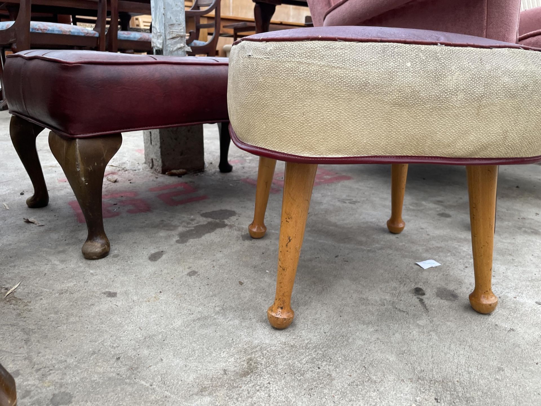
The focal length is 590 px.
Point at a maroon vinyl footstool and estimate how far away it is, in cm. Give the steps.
Pixel: (104, 114)
Edge pixels: (12, 139), (226, 79)
Span in pixels = √((226 − 12)² + (139 − 79)²) = 222 px
Real span ≈ 43.0 cm
Depth = focal length × real span ÷ span in pixels = 590 × 43.0 ÷ 222 = 114.3 cm
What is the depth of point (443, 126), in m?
0.842
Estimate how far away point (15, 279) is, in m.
1.065
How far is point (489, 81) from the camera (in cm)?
82.7
